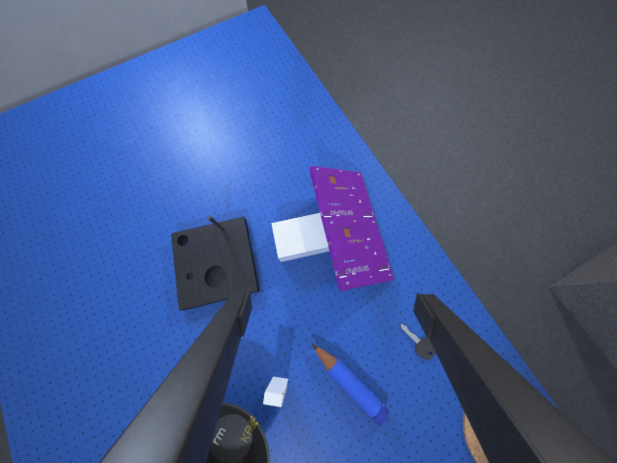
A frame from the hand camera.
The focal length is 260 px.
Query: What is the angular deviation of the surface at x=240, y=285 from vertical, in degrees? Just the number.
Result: 90
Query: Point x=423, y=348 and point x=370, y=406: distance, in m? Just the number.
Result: 0.086
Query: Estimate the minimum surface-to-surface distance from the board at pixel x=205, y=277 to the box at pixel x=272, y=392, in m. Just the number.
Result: 0.095
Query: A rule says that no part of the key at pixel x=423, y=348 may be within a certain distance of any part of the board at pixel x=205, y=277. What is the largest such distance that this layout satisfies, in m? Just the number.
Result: 0.171
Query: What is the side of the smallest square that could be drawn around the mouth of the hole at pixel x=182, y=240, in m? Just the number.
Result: 0.014
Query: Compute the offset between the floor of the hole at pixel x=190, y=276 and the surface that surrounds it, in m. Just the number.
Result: 0.004
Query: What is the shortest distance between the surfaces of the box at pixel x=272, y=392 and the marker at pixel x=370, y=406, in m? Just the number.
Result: 0.041
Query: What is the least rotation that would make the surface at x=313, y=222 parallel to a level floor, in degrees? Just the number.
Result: 0
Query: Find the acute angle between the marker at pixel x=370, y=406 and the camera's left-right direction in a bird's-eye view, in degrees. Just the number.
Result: 44
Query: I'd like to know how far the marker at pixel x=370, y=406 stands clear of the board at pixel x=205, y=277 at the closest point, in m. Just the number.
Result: 0.085
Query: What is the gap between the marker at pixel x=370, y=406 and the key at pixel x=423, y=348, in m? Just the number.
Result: 0.066
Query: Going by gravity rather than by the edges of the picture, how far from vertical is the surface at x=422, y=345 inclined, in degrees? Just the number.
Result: 89
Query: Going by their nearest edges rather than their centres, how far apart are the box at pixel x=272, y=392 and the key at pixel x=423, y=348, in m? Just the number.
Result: 0.141
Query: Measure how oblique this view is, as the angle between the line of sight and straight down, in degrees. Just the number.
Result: 16
